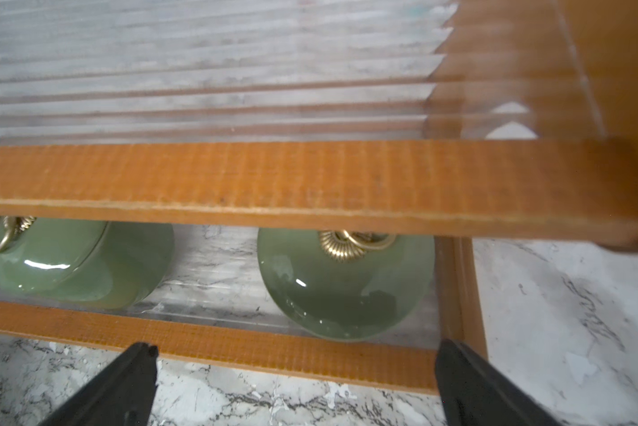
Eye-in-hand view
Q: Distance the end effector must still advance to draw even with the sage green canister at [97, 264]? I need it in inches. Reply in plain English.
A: That'd be 2.4 in.
